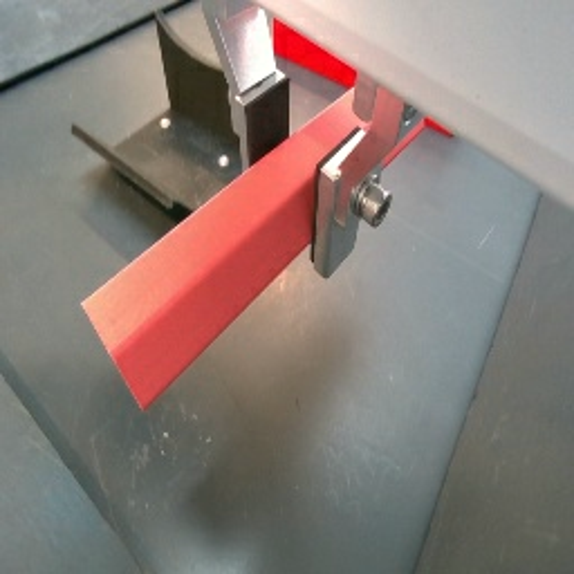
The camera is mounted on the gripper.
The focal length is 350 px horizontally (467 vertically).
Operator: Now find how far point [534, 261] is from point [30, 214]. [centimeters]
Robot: 38.7
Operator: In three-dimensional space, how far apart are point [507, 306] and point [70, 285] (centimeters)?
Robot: 30.2
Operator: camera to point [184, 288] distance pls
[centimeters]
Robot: 11.1
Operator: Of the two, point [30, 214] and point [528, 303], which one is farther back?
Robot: point [30, 214]
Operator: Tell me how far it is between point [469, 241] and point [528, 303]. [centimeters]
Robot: 6.6
